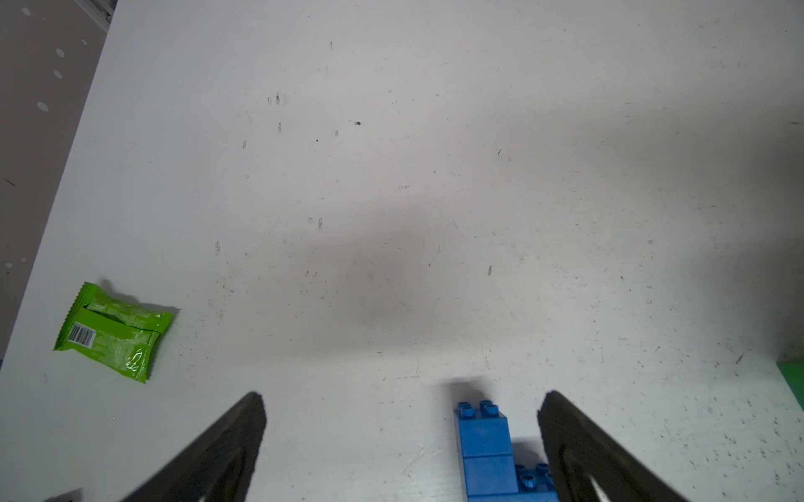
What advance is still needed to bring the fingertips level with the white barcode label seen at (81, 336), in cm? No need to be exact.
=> 11
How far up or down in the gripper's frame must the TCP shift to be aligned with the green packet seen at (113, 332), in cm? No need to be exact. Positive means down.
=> 8
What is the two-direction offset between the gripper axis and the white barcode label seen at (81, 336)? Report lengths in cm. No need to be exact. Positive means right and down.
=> -26, 8
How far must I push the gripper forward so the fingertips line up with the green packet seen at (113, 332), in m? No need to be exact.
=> 0.11
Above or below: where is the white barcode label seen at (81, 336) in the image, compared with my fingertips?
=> above
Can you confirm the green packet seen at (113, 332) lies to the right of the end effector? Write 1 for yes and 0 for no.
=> 0
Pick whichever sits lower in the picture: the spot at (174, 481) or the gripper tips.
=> the spot at (174, 481)
